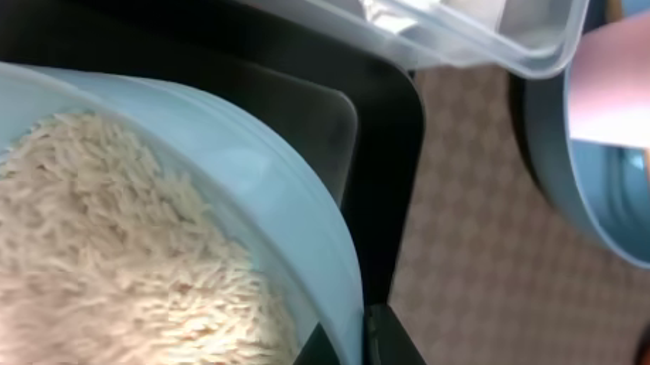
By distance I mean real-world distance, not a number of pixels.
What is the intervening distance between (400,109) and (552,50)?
0.07 meters

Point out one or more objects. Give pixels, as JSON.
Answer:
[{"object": "small blue bowl", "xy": [279, 178]}]

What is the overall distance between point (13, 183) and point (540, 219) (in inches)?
10.54

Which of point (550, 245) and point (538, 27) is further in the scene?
point (550, 245)

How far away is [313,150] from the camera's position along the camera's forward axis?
0.702 ft

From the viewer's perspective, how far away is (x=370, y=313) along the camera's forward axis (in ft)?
0.28

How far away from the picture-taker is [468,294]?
26.0 centimetres

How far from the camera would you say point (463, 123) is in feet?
0.82

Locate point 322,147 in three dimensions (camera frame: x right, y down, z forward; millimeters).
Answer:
(-1, -16, 216)

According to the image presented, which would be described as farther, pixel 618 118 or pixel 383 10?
pixel 618 118

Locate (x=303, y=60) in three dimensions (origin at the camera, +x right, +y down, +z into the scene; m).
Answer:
(-0.009, -0.052, 0.193)

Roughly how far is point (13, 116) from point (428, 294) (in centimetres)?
20.3

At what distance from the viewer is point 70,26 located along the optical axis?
170 mm

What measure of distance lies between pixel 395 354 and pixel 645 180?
0.33m

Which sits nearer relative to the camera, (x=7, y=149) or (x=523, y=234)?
(x=7, y=149)

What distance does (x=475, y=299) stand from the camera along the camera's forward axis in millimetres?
262

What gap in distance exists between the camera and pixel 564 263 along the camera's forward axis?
0.29 meters

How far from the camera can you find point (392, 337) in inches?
2.97
